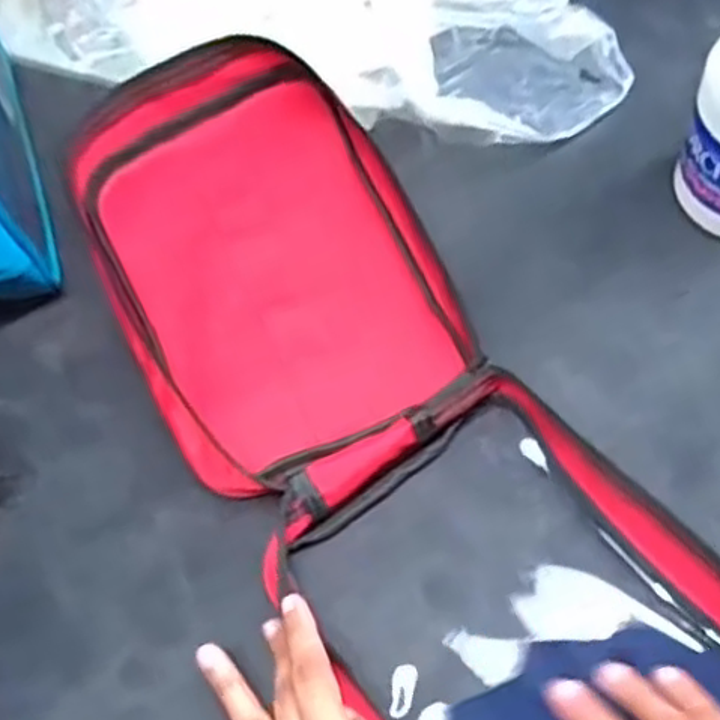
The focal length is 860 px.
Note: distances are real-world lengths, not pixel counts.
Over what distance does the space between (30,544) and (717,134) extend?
42.1 cm

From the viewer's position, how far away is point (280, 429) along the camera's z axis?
1.580 ft

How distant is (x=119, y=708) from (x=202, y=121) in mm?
337

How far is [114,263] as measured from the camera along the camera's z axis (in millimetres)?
543

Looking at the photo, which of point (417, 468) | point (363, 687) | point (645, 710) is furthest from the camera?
point (417, 468)

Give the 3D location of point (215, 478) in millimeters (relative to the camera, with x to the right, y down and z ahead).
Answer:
(-72, 63, 447)

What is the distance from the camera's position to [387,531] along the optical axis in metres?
0.439

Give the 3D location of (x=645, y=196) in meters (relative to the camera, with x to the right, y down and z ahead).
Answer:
(0.170, -0.093, 0.522)

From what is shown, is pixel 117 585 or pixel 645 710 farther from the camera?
pixel 117 585

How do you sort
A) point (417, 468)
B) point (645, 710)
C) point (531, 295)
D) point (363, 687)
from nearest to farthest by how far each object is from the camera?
point (645, 710) → point (363, 687) → point (417, 468) → point (531, 295)

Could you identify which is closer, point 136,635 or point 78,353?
point 136,635

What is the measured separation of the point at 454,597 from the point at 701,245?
254 mm

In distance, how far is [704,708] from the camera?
1.145 ft

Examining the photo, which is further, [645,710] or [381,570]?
[381,570]

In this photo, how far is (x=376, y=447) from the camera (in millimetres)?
436

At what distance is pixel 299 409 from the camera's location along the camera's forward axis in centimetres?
48.6

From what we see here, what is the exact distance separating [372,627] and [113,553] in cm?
14.5

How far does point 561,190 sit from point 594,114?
0.223 feet

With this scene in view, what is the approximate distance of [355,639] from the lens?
41.5cm

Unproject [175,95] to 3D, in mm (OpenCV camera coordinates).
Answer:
(-103, -147, 562)

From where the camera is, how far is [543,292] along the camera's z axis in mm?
496

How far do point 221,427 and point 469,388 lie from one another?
0.451ft

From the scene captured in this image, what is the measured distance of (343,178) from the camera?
20.90 inches
